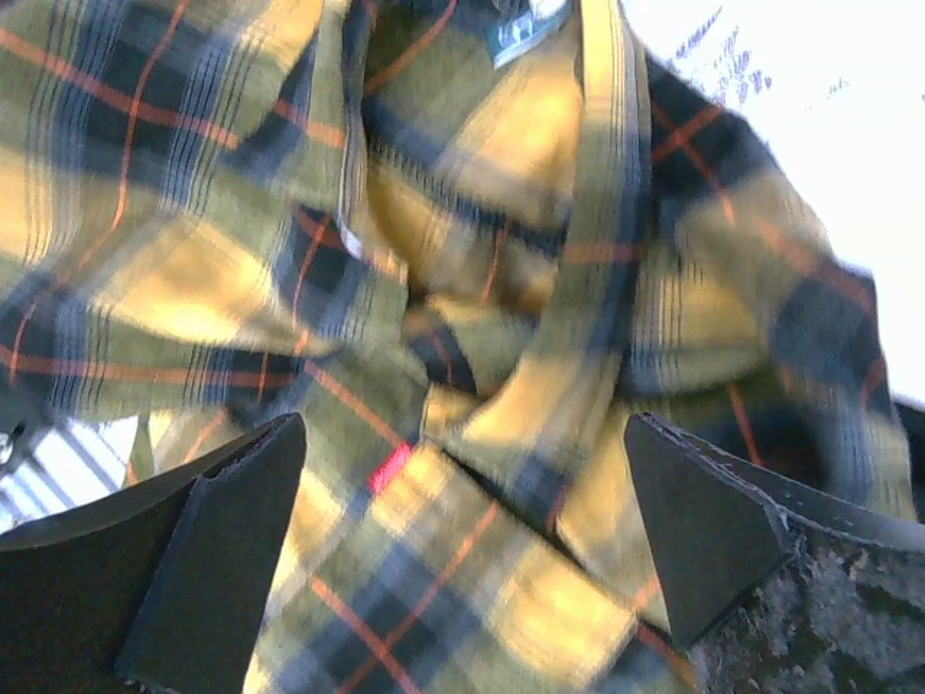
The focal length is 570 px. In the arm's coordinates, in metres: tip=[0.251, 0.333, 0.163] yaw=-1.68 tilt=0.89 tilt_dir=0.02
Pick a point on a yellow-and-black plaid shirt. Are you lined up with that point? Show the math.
Yellow-and-black plaid shirt: pixel (304, 187)
Spot straight below the gripper: (490, 406)
Error right in the picture ~ -0.058 m
Error up in the picture ~ 0.074 m
Picture right, in the arm's axes = (cos(yaw), sin(yaw)) = (cos(-1.68), sin(-1.68)) = (-0.109, -0.994)
Picture up, in the arm's axes = (-sin(yaw), cos(yaw)) = (0.994, -0.109)
Move = error right * picture right + error up * picture up = -0.058 * (-0.109, -0.994) + 0.074 * (0.994, -0.109) = (0.080, 0.050) m
Target = tip + move = (0.251, 0.333) + (0.080, 0.050) = (0.331, 0.383) m
Length of the move = sqrt(0.080**2 + 0.050**2) = 0.094 m
Lined up (within 0.02 m)? 0.094 >= 0.02, so no
